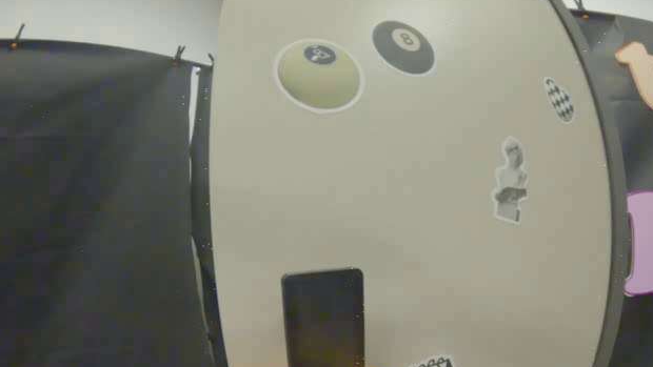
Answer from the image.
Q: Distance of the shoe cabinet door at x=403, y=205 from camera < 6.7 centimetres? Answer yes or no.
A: no
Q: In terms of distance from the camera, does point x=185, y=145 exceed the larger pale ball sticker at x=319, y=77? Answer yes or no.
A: yes
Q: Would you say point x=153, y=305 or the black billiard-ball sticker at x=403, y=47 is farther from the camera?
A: point x=153, y=305
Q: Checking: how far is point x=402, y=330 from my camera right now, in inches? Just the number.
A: 5.9
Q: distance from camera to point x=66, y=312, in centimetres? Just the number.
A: 76.3
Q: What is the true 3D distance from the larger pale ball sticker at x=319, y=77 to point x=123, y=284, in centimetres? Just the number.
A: 107.2
